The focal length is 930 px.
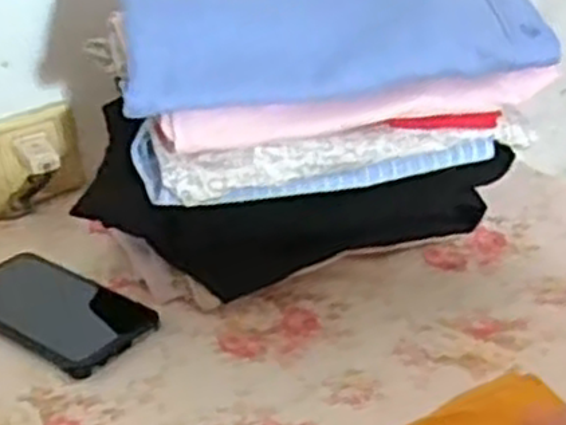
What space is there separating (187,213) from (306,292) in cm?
12.6

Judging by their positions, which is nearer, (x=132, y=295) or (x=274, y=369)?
(x=274, y=369)

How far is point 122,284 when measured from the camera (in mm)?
728

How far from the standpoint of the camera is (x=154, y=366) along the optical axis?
641mm

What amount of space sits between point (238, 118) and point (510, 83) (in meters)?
0.193

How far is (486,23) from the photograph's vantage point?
2.081 ft

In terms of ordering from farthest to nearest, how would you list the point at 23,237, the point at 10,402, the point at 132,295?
the point at 23,237 > the point at 132,295 > the point at 10,402

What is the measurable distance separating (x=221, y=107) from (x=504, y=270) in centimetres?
27.1

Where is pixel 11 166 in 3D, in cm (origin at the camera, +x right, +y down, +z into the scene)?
(-24.4, -4.1, 84.9)

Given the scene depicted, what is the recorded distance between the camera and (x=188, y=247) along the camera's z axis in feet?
2.115

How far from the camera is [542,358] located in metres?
0.630

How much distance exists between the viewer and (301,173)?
62.3 cm

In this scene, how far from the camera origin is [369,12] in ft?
2.061

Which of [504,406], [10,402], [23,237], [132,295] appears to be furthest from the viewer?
[23,237]

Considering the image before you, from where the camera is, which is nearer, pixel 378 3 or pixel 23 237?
pixel 378 3

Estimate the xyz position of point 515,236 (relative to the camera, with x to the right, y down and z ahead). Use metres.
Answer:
(0.193, 0.020, 0.765)

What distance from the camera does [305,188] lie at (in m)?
0.640

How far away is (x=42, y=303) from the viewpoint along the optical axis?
0.737m

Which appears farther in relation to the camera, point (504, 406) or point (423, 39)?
point (423, 39)

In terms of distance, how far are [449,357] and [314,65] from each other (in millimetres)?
217

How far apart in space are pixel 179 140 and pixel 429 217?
0.698 ft

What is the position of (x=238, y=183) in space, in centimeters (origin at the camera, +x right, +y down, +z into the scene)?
(-2.9, -1.9, 60.7)

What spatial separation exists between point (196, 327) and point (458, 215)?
21.7 centimetres
